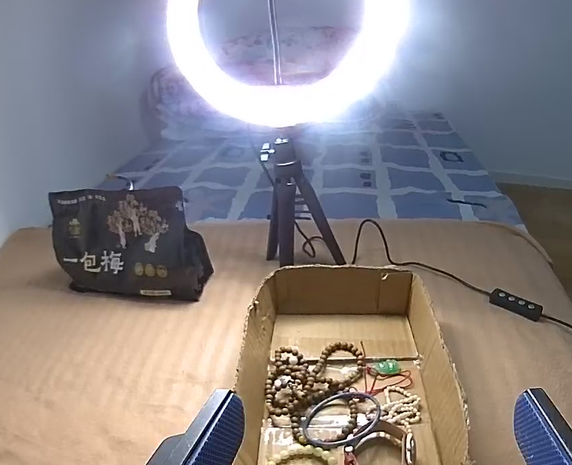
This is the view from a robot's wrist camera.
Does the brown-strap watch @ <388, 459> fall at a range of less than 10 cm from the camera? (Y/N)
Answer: N
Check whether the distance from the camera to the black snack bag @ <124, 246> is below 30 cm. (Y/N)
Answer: N
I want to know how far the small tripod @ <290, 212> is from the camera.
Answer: 48.6 cm
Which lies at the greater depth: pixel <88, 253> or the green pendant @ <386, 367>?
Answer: pixel <88, 253>
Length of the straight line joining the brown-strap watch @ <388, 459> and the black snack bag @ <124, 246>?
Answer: 41.2 cm
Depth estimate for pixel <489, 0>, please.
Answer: 133.4 cm
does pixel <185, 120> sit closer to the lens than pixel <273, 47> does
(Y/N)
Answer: N
